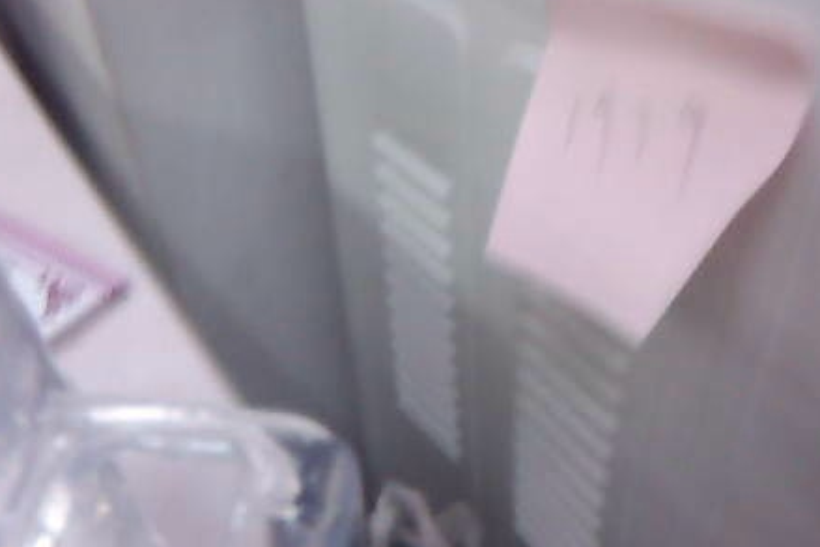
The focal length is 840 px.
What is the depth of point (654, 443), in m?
0.255
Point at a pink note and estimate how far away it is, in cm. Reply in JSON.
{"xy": [669, 105], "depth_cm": 18.3}
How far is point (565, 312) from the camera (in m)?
0.266
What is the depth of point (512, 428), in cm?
33.3
